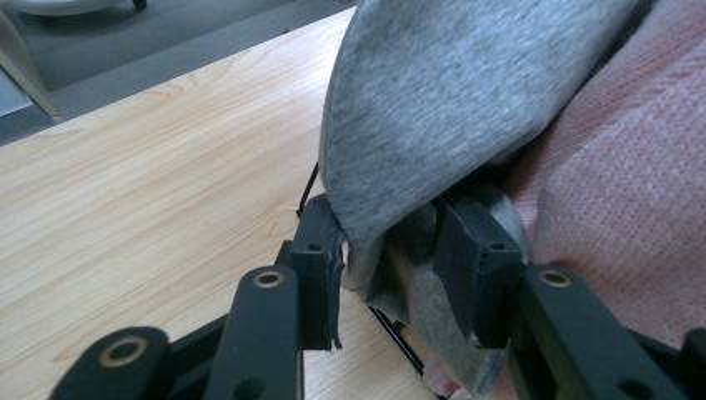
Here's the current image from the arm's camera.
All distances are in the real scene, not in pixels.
the point at [398, 157] distance from the point at [267, 285]: 4 cm
distance from camera to the point at [488, 235]: 8 cm
the point at [267, 285]/the point at [318, 102] closer to camera: the point at [267, 285]
